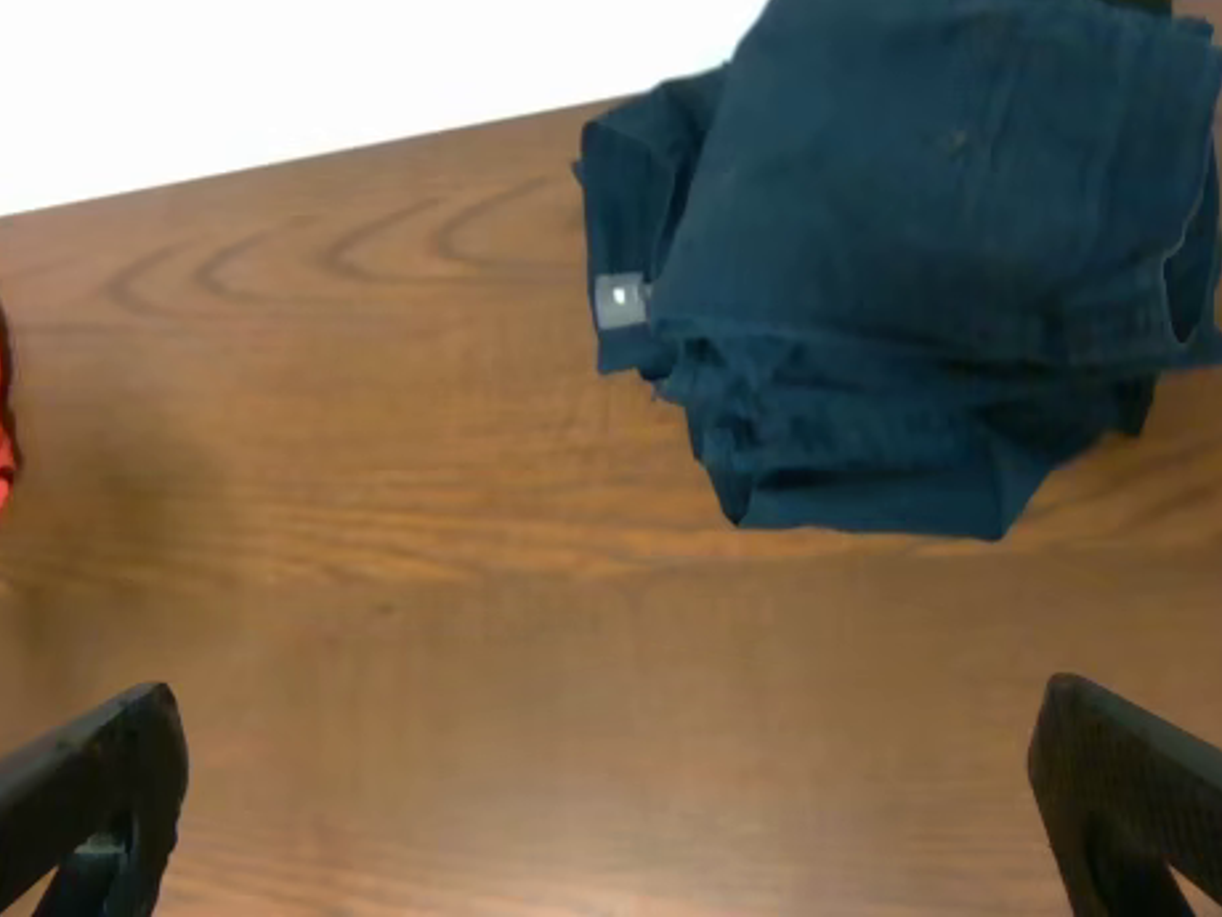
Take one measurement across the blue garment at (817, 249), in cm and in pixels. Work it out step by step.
True span ≈ 32.6 cm
Edges: (588, 249), (1220, 249)
Apparent span = 1220 - 588 = 632 px
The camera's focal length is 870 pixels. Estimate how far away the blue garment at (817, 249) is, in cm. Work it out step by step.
Distance from the camera = focal length · true span / apparent span = 870 · 32.6 / 632 = 44.9 cm
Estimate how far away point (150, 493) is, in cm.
60.8
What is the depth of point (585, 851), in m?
0.440
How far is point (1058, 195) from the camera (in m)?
0.417
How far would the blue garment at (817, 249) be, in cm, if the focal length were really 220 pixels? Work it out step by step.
Distance from the camera = focal length · true span / apparent span = 220 · 32.6 / 632 = 11.3 cm
